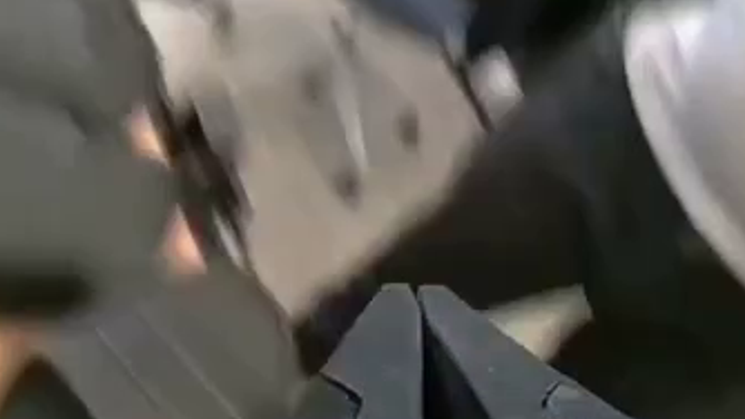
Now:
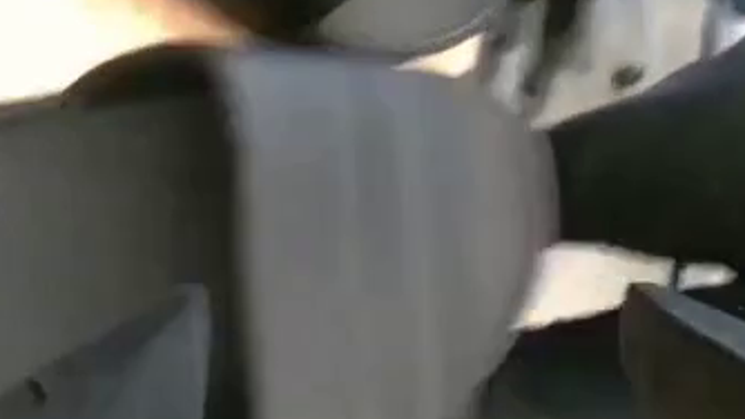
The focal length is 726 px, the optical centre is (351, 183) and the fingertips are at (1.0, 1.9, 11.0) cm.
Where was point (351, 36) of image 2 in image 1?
[104, 276]
